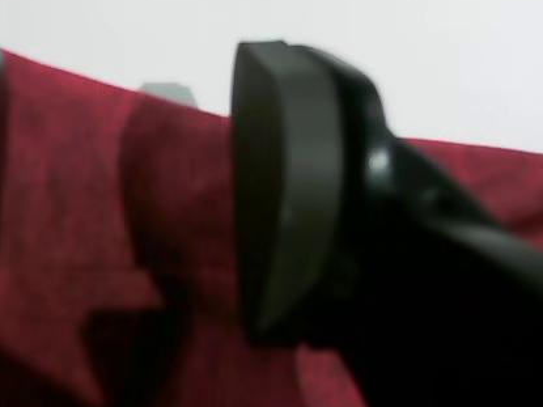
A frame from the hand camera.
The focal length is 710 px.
**Looking at this photo, what's the depth of the surface at 3,8? [inches] No need to be exact. Format: JSON**
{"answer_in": 6}

**i need the depth for the surface at 232,50
[inches] No need to be exact. Format: JSON**
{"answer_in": 6}

**the depth at the surface at 372,144? [inches] No need to be exact. Format: JSON**
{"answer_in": 3}

**Less than 20 inches from the camera: is that where the surface at 493,84 is? Format: JSON**
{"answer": true}

**If I drew a straight line from the surface at 518,46 to the surface at 3,8, how long would it be? [inches] No need to be exact. Format: JSON**
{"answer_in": 5}

